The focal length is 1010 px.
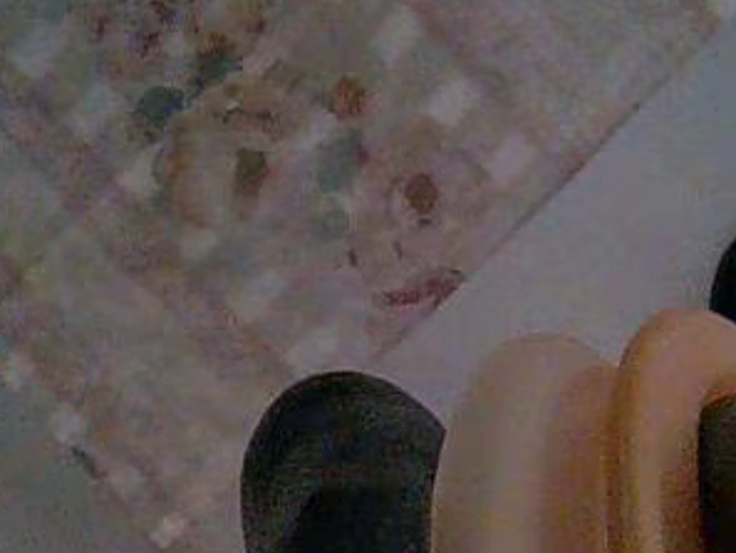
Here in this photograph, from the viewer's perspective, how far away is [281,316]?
0.678 m

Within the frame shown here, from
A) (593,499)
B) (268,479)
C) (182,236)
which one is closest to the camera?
(593,499)

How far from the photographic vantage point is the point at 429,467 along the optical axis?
0.078 metres

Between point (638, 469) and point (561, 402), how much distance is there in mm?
12

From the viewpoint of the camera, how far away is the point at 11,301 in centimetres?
72.8

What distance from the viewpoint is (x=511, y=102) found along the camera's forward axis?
0.635 metres

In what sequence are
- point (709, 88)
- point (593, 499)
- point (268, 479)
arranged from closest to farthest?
point (593, 499), point (268, 479), point (709, 88)

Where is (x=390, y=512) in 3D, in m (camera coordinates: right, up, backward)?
(0.002, -0.017, -0.070)

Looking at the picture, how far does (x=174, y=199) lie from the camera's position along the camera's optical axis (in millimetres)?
692

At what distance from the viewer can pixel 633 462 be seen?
7.5 cm

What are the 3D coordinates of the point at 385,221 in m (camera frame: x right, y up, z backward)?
(0.013, 0.034, -0.658)

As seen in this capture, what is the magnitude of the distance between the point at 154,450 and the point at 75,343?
91mm

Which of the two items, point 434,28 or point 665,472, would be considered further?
point 434,28

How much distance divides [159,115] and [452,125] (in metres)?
0.195

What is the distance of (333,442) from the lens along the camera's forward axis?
8.3 cm

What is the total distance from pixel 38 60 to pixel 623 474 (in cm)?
69.7

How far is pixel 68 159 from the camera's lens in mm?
710

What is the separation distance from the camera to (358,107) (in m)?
0.658

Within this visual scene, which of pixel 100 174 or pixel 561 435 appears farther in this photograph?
pixel 100 174

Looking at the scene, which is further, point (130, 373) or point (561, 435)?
point (130, 373)

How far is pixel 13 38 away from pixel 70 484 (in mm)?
305

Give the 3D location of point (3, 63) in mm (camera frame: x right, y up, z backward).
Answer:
(-240, 140, -718)

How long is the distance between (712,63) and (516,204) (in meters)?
0.146
